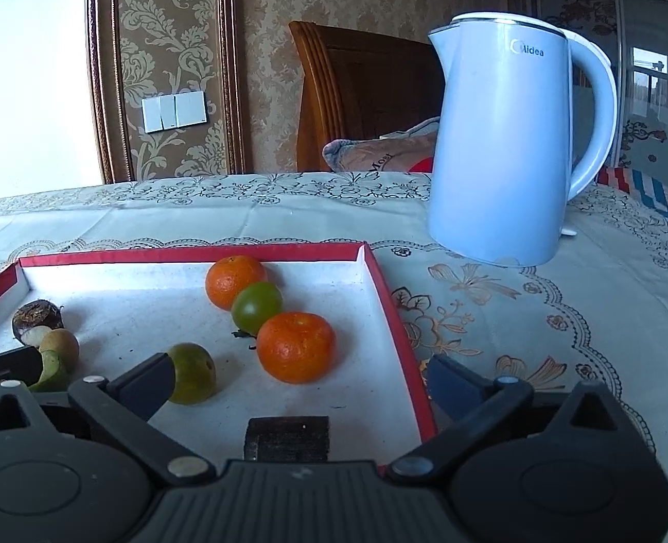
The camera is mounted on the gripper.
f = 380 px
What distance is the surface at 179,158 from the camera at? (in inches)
36.7 inches

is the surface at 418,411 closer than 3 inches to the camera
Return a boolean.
false

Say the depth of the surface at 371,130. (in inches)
50.2 inches

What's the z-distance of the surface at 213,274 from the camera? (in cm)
25.7 centimeters

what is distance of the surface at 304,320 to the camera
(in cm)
20.8 centimeters

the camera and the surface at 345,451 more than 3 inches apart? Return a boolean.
true

